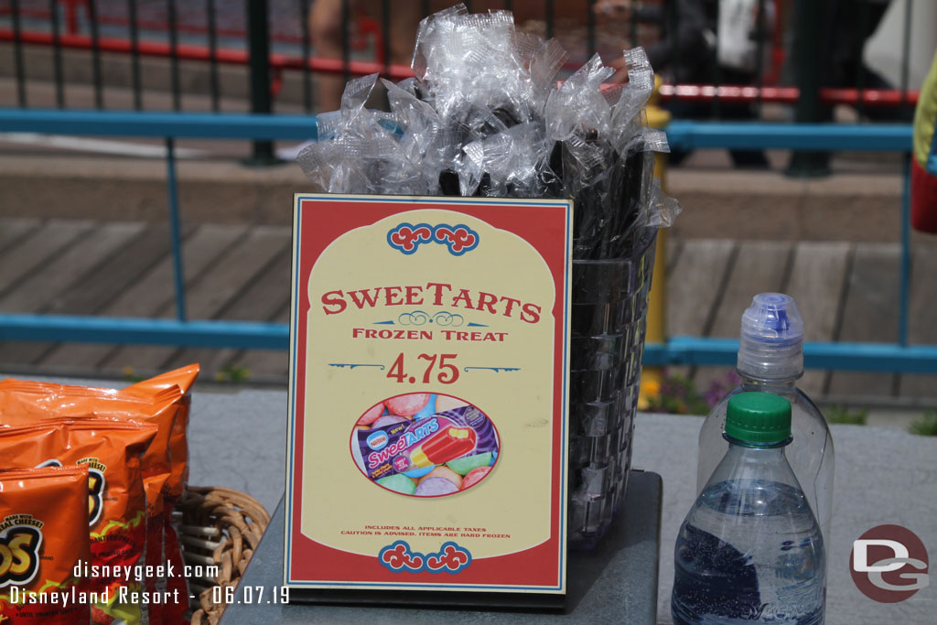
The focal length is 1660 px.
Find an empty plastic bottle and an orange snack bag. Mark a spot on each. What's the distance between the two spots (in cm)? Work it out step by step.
Empty plastic bottle: at (777, 378), depth ≈ 78.7 cm
Orange snack bag: at (180, 422), depth ≈ 86.0 cm
Difference across the image ≈ 29.6 cm
Depth difference = 86.0 − 78.7 = 7.3 cm
Total distance = √(difference across the image² + depth difference²) = √(29.6² + 7.3²) = 30.5 cm
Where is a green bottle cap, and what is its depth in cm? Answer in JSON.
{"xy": [758, 419], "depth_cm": 72.5}
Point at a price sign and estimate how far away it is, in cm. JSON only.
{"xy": [427, 394], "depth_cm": 74.6}
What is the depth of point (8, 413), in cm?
83.8
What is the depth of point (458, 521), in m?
0.75
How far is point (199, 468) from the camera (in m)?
1.06
